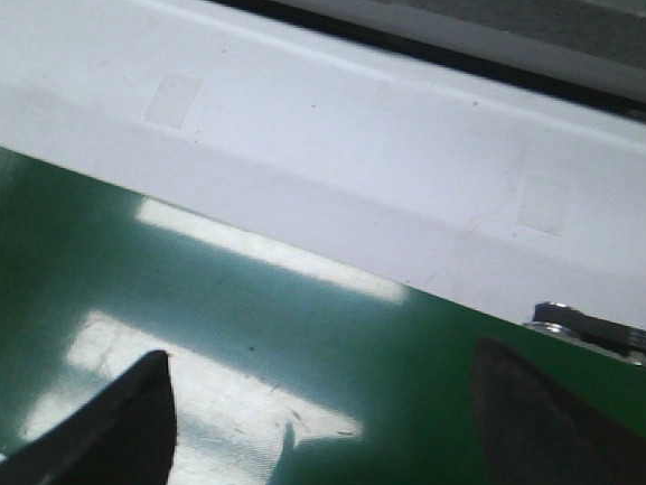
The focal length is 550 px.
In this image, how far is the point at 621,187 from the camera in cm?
37.7

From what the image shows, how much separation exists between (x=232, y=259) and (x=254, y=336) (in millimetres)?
43

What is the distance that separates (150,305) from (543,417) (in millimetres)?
233

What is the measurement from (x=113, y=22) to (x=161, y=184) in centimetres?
15.5

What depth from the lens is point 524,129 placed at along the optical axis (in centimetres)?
39.5

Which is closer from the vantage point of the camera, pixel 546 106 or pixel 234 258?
pixel 234 258

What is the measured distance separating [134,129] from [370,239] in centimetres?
19.1

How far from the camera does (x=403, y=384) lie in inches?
10.43

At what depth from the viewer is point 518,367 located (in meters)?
0.097

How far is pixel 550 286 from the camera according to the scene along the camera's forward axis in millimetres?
352

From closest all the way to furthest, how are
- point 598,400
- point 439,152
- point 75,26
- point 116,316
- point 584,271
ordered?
point 598,400
point 116,316
point 584,271
point 439,152
point 75,26

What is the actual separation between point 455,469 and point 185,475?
122 mm

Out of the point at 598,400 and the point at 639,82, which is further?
the point at 639,82

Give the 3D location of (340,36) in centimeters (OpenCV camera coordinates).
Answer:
(1.4, -16.1, 43.1)

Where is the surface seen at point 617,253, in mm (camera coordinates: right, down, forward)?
(189, 7, 359)

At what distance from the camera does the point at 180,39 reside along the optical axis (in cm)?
43.3

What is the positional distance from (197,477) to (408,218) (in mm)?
205

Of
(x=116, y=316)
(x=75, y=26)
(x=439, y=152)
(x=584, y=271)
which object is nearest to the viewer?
(x=116, y=316)

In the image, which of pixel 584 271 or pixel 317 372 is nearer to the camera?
pixel 317 372

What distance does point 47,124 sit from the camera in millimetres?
405

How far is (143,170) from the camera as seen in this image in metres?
0.389

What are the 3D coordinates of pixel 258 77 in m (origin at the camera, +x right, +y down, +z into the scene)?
(-0.049, -0.125, 0.418)

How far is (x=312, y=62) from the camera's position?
42.2cm
